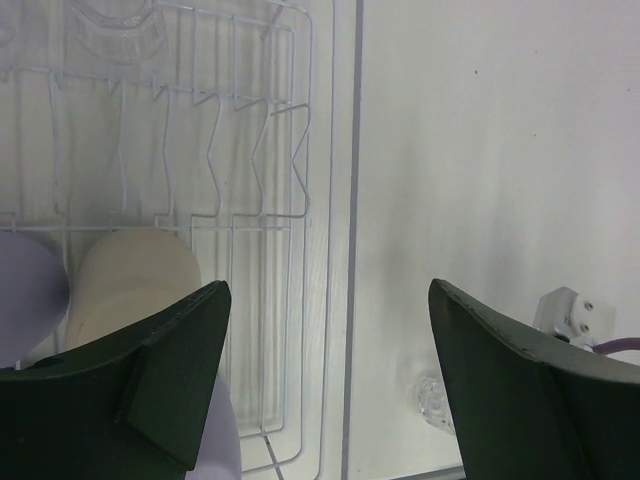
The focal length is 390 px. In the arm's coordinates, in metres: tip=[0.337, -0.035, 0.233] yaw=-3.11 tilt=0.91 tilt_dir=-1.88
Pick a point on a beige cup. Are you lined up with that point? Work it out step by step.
Beige cup: at (138, 270)
Going straight down, the gripper lands at: (234, 256)
Offset right in the picture ≈ -0.070 m
Offset up in the picture ≈ 0.004 m
Picture right, in the arm's axes = (cos(yaw), sin(yaw)) = (cos(-3.11), sin(-3.11)) = (-1.000, -0.032)
Picture up, in the arm's axes = (-sin(yaw), cos(yaw)) = (0.032, -1.000)
Move = offset right × picture right + offset up × picture up = -0.070 × (-1.000, -0.032) + 0.004 × (0.032, -1.000) = (0.070, -0.002) m
Goal = tip + move = (0.337, -0.035) + (0.070, -0.002) = (0.407, -0.037) m
Length of the move = √(0.070² + (-0.002)²) = 0.070 m
Lined up (within 0.02 m)? 0.070 ≥ 0.02, so no
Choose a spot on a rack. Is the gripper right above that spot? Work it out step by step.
Rack: at (221, 174)
Going straight down, the gripper lands at: (234, 256)
Offset right in the picture ≈ -0.011 m
Offset up in the picture ≈ 0.071 m
Picture right, in the arm's axes = (cos(yaw), sin(yaw)) = (cos(-3.11), sin(-3.11)) = (-1.000, -0.032)
Picture up, in the arm's axes = (-sin(yaw), cos(yaw)) = (0.032, -1.000)
Move = offset right × picture right + offset up × picture up = -0.011 × (-1.000, -0.032) + 0.071 × (0.032, -1.000) = (0.013, -0.071) m
Goal = tip + move = (0.337, -0.035) + (0.013, -0.071) = (0.350, -0.106) m
Length of the move = √(0.013² + (-0.071)²) = 0.072 m
Lined up (within 0.02 m)? 0.072 ≥ 0.02, so no
